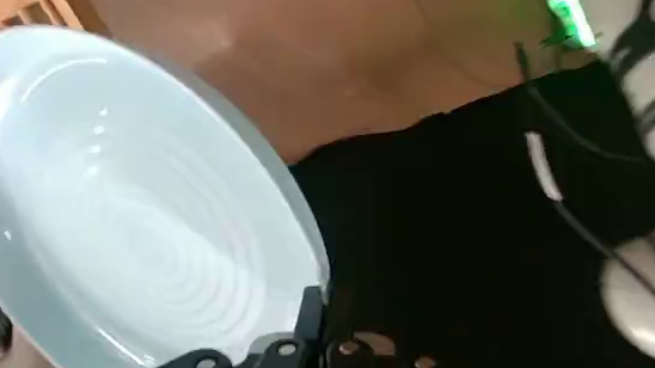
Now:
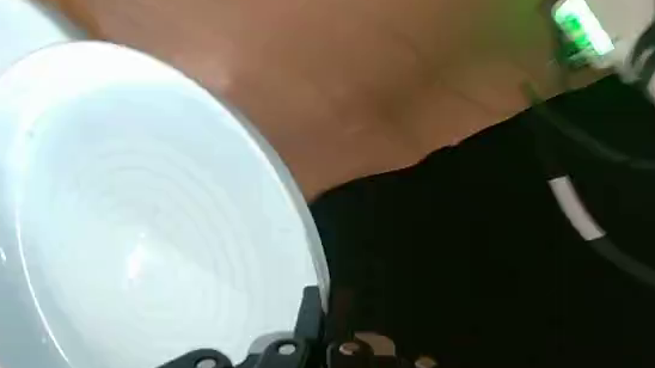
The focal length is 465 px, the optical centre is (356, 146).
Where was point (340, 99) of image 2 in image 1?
[336, 64]
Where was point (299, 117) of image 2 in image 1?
[297, 78]
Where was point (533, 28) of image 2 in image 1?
[530, 8]
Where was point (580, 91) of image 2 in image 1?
[574, 71]
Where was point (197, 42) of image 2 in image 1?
[199, 5]
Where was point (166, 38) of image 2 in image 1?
[170, 0]
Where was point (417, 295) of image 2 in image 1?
[397, 251]
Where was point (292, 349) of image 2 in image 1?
on the gripper
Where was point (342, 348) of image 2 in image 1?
on the gripper
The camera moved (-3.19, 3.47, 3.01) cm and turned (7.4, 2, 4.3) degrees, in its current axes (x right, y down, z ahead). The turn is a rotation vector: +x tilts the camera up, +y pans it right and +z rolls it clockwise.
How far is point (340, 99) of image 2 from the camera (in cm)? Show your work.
Same point in image 1: (336, 64)
Lens distortion: small
Corrected for the turn = (336, 64) rotated by (-7.4, -2, -4.3) degrees = (316, 127)
Disparity in y = 127 - 99 = 28 px
Pixels from centre = 127 - 146 = -19 px
Depth = (focal length * move down - pixels from centre * move ahead) / disparity = (465 * 3.47 - (-19) * 3.01) / 28 = (1613.55 - (-57.19)) / 28 = 1670.74 / 28 = 59.7 cm
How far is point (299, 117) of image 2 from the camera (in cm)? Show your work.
Same point in image 1: (297, 78)
Lens distortion: small
Corrected for the turn = (297, 78) rotated by (-7.4, -2, -4.3) degrees = (278, 143)
Disparity in y = 143 - 117 = 26 px
Pixels from centre = 143 - 146 = -3 px
Depth = (focal length * move down - pixels from centre * move ahead) / disparity = (465 * 3.47 - (-3) * 3.01) / 26 = (1613.55 - (-9.03)) / 26 = 1622.58 / 26 = 62.4 cm
